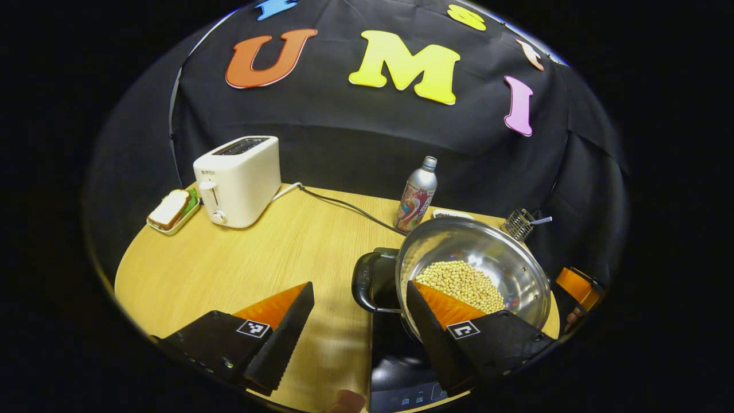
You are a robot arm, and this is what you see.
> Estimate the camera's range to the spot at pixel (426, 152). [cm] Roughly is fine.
Its depth is about 58 cm.
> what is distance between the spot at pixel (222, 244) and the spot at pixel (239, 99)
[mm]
Best guess: 514 mm.
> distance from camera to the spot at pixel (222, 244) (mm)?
I'd say 269 mm.
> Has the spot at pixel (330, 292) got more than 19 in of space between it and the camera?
No
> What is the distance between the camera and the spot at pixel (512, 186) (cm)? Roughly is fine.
It's roughly 55 cm from the lens.
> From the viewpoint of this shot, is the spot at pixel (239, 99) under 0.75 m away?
Yes
